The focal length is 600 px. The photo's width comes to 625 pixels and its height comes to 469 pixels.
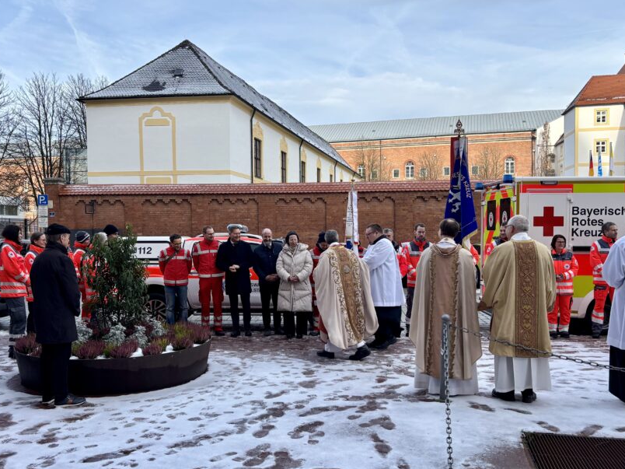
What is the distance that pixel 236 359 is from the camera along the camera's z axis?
27.9 ft

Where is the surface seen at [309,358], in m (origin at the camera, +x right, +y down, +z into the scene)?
(-0.05, 1.79, 8.62)

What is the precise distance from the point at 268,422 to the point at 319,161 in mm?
49217

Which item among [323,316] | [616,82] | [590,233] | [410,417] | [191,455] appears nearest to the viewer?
[191,455]

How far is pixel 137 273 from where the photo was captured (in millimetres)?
7215

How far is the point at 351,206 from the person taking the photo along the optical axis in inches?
422

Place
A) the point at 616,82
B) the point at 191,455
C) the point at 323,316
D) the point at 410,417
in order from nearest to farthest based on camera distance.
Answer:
the point at 191,455 < the point at 410,417 < the point at 323,316 < the point at 616,82

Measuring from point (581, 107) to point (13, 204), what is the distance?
50.0m

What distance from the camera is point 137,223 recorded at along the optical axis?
24.4m

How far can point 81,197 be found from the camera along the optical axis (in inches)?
953

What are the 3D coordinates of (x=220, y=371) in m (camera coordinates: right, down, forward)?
(-1.20, 1.79, 7.73)

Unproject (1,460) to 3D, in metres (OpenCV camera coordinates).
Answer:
(-2.47, 1.79, 4.61)

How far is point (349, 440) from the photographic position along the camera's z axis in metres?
5.01

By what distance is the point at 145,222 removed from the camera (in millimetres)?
24382

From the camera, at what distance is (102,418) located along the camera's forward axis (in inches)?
224

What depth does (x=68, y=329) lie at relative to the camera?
5924mm

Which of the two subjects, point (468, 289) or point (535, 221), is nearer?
point (468, 289)

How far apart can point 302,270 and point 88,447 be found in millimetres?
5363

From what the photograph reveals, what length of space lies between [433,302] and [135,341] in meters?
3.44

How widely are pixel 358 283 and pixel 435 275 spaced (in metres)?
2.23

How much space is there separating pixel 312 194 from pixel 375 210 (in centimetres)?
261
